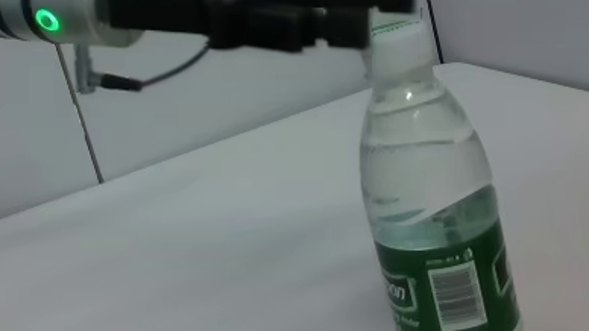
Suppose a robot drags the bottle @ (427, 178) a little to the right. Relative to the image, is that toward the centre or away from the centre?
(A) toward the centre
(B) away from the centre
(B) away from the centre
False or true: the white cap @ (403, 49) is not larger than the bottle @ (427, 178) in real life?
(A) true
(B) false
(A) true
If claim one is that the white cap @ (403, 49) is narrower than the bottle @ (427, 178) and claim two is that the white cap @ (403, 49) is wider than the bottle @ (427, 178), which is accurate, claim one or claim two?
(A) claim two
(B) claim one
(B) claim one
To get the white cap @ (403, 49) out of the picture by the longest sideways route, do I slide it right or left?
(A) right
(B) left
(B) left
